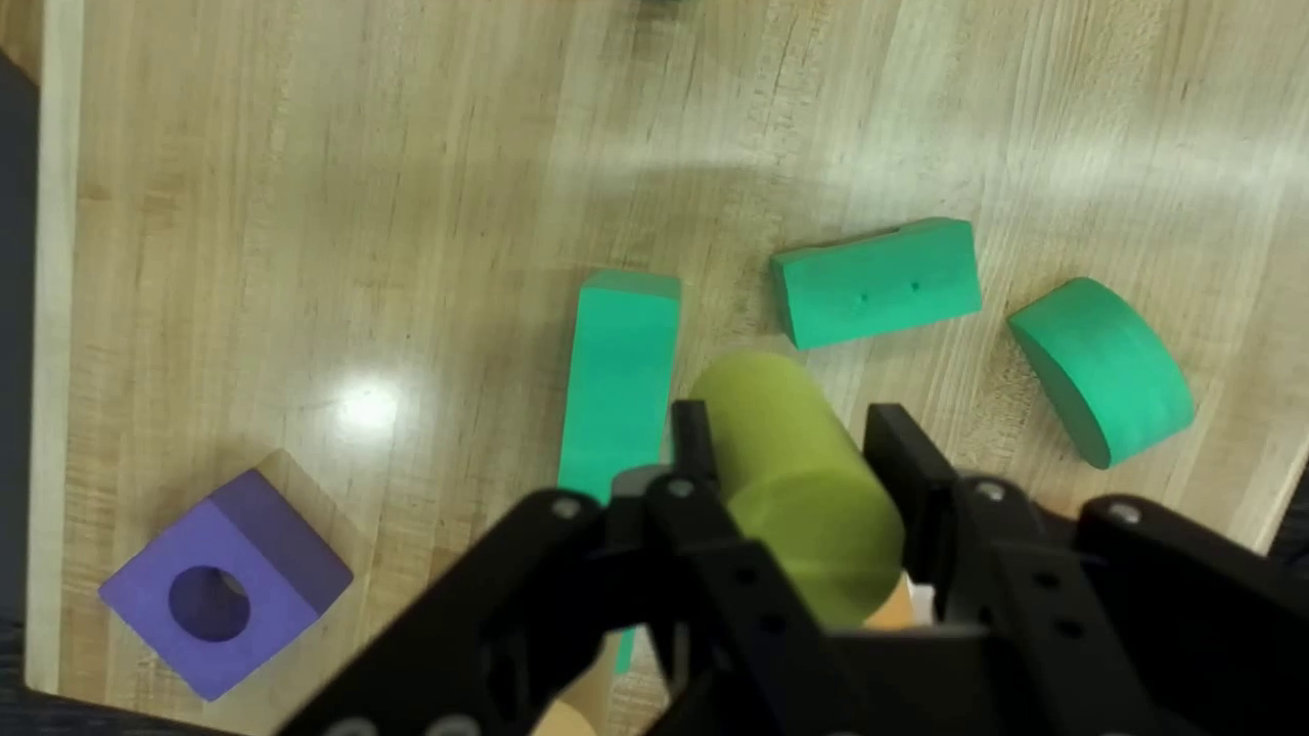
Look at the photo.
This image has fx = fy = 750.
Prompt: Find the true width of the small green bridge block at (878, 281).
Response: ~1.5in

Prompt: If you measured from the camera, would the yellow-green cylinder at (808, 500) or the green half-round block at (1110, 374) be closer?
Response: the yellow-green cylinder

Prompt: Work out how far the green arch block at (620, 377) is from the camera's viewpoint.
Response: ~10.7in

